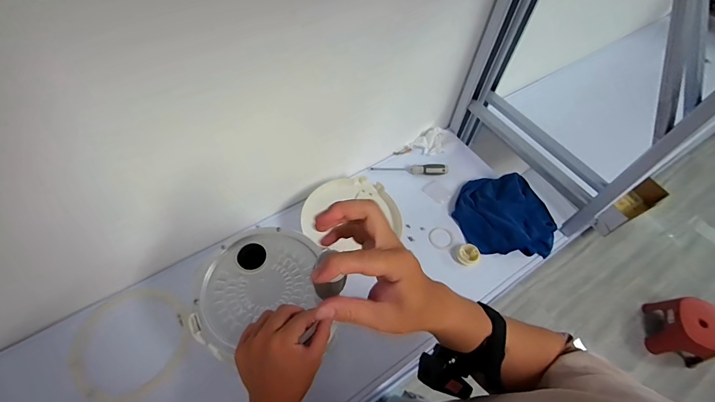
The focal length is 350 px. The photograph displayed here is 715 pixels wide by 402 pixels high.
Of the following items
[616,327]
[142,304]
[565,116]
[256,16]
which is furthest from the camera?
[616,327]

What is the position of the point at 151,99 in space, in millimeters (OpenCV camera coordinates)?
(-400, -197, 684)

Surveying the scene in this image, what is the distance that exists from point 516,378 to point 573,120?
25.82 inches

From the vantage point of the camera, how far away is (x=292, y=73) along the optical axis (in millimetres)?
777

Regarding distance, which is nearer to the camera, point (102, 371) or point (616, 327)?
point (102, 371)

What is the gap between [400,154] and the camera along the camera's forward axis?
0.919 metres

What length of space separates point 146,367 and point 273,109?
21.59 inches

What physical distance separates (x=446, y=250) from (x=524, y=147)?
0.310 meters

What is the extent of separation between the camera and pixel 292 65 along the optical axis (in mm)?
771

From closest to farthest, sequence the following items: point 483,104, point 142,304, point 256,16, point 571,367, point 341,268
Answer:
point 341,268
point 571,367
point 142,304
point 256,16
point 483,104

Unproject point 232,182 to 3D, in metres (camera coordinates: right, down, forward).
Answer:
(-0.276, -0.041, 0.777)

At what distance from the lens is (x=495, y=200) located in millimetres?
801

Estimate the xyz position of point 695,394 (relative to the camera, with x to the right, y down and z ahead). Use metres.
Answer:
(1.531, 0.877, 1.591)

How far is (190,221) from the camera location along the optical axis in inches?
29.14

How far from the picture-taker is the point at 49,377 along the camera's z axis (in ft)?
2.222

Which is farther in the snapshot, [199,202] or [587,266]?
[587,266]

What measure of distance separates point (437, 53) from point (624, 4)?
327 mm

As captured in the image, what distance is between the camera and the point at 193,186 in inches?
29.20

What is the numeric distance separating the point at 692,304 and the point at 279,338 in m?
1.854

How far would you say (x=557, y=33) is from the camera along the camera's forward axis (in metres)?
0.724

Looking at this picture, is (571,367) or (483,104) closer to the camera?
(571,367)

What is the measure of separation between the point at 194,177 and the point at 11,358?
454 millimetres

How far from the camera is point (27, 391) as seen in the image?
2.101 ft
